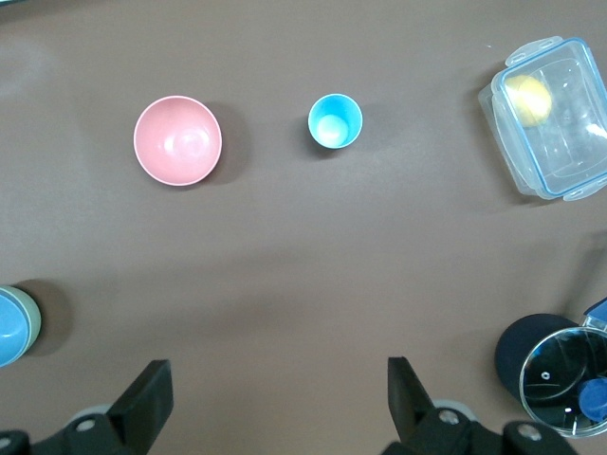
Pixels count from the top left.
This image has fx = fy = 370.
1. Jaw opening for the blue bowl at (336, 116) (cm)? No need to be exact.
8
